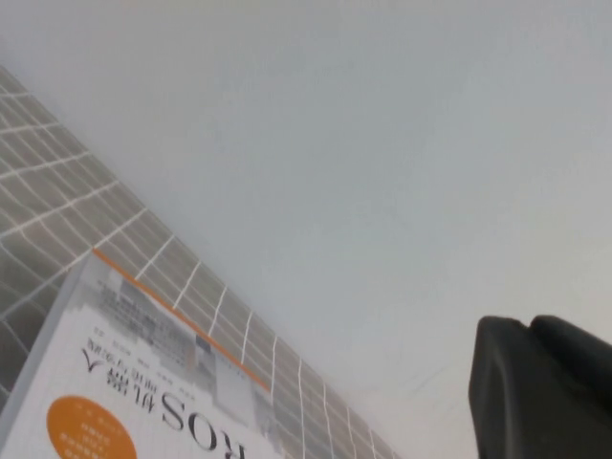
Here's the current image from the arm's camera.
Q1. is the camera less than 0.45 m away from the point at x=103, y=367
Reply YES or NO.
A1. YES

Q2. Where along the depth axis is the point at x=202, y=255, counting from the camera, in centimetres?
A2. 77.1 cm

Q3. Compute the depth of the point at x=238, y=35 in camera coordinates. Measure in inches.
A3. 27.4 in

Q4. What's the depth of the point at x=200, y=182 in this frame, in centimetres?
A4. 75.0 cm

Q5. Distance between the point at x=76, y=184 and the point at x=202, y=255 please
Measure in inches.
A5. 7.8 in

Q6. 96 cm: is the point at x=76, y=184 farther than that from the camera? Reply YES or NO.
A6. NO

